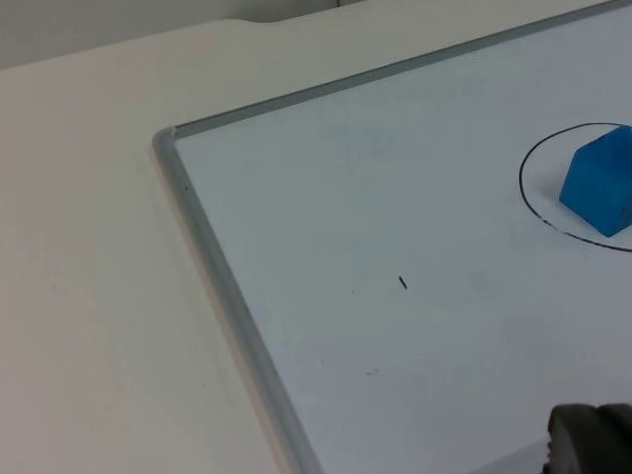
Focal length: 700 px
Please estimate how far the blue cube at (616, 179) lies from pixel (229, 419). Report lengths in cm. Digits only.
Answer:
30
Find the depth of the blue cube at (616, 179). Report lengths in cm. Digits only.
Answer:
48
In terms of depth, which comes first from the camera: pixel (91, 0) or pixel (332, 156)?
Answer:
pixel (332, 156)
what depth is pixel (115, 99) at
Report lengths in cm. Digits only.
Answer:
65
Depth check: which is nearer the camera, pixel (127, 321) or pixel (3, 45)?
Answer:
pixel (127, 321)
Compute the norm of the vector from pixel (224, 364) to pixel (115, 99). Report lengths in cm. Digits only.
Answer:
32
